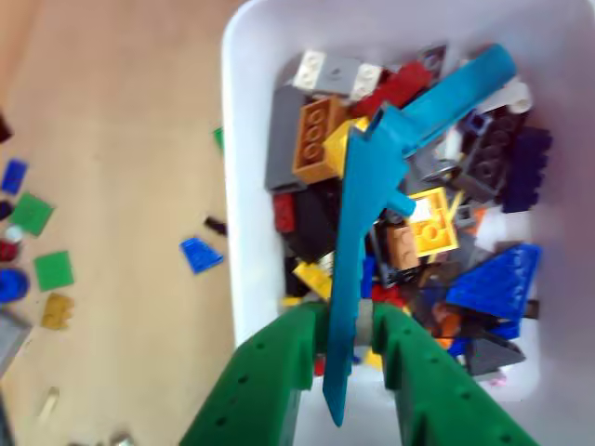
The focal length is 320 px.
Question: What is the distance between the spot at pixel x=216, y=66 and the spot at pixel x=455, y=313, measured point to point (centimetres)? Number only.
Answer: 27.2

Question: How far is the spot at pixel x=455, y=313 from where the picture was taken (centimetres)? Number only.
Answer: 21.4

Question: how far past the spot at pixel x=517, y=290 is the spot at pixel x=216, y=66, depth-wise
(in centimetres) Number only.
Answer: 7.3

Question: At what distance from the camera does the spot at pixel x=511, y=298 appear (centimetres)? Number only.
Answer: 20.9

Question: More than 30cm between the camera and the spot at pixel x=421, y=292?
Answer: No

